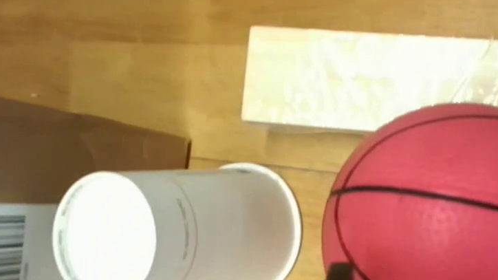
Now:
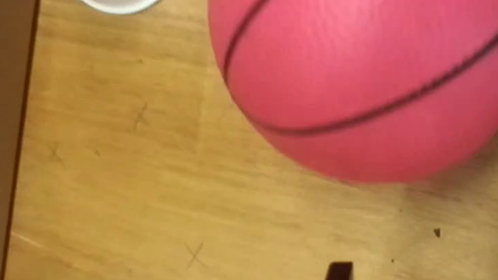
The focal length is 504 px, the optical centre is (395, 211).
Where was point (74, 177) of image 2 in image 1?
out of view
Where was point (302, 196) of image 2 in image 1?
out of view
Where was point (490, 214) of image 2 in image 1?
out of view
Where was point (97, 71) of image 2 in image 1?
out of view
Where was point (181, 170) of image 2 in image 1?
out of view
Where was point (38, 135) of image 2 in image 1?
out of view
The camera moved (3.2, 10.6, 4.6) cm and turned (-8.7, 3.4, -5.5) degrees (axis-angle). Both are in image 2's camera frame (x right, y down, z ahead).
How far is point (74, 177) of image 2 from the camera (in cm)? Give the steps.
In image 1: out of view, so can't triangulate
Depth ~ 30.5 cm
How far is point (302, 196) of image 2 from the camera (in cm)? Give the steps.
In image 1: out of view, so can't triangulate
Depth ~ 26.9 cm
